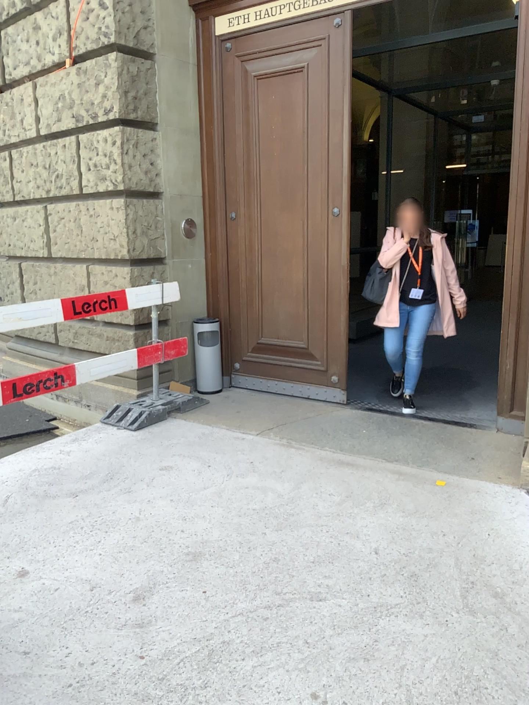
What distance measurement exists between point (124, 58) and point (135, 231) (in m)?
1.26

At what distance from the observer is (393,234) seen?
440 cm

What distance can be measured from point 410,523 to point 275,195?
278 cm

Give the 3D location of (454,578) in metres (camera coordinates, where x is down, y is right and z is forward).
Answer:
(0.93, 0.77, 2.40)

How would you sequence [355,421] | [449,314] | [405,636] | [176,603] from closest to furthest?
[405,636] < [176,603] < [355,421] < [449,314]

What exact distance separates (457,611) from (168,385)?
3.11 meters

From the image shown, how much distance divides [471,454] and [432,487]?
527 millimetres

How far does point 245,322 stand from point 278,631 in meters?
3.12

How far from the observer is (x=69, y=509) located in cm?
304

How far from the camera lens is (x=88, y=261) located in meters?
4.67

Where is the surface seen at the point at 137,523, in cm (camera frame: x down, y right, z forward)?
(85, -63, 289)

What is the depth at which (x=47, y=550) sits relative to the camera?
2.69 m

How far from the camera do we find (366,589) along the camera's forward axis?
2.35m

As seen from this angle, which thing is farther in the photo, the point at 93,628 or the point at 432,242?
the point at 432,242

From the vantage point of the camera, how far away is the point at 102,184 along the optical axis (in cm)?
453

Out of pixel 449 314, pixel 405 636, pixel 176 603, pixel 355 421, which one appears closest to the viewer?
pixel 405 636

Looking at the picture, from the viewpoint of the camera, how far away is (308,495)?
3111 millimetres

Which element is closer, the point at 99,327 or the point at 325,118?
the point at 325,118

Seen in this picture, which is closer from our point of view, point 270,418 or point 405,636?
point 405,636

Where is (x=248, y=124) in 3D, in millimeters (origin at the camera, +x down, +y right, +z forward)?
(-1786, -139, 4625)

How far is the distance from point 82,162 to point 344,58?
6.87ft

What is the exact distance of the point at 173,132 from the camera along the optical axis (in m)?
4.79

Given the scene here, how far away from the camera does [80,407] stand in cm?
451
